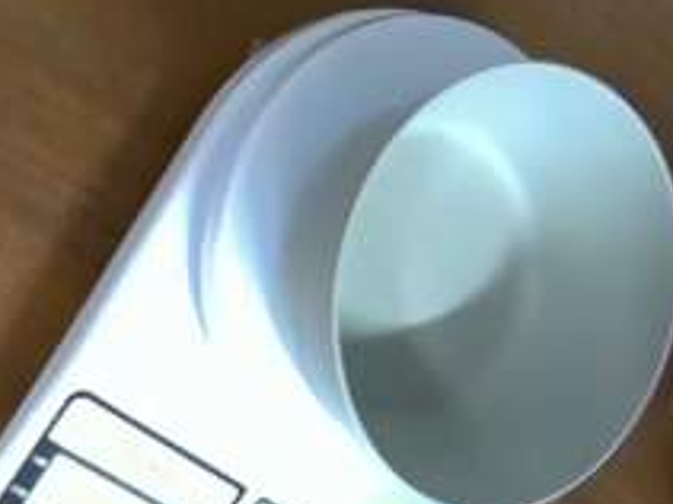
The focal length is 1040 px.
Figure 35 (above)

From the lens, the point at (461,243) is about 12.9 inches away.
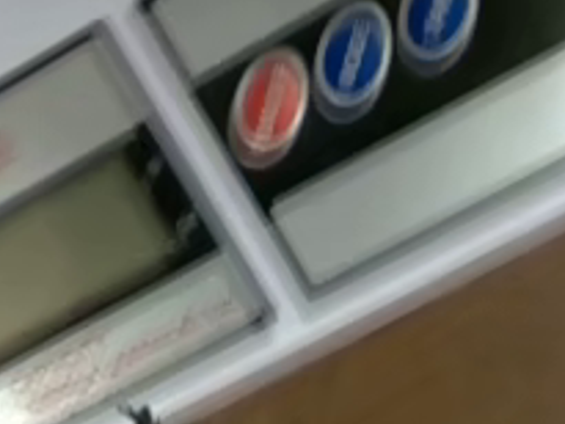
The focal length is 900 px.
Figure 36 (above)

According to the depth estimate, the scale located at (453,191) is 5.6 inches from the camera.
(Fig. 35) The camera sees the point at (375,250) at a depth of 12.2 inches.
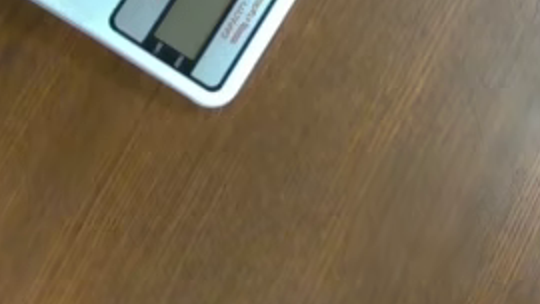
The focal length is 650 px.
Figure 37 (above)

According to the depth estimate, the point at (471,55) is 12.1 inches from the camera.
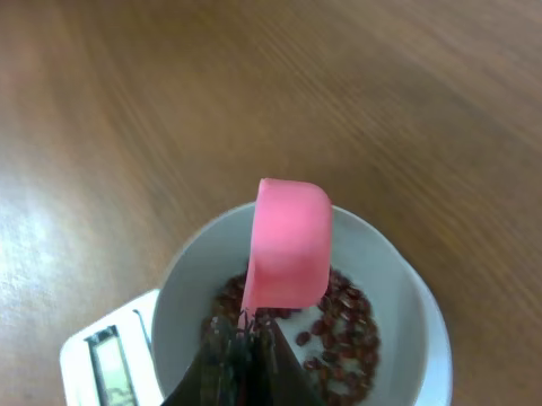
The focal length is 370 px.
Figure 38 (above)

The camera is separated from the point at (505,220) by 10.2 inches.
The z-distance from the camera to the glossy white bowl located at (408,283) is 6.3 inches.
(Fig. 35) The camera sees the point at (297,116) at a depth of 11.7 inches.
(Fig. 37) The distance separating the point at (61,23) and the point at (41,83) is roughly 1.1 inches.
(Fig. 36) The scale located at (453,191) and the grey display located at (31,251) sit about 2.7 inches from each other.
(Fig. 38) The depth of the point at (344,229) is 7.3 inches.
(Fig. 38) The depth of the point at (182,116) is 14.0 inches.
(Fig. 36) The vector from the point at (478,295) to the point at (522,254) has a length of 0.4 inches.
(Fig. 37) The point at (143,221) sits 11.2 inches from the camera.
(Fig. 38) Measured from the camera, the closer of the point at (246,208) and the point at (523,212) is the point at (246,208).
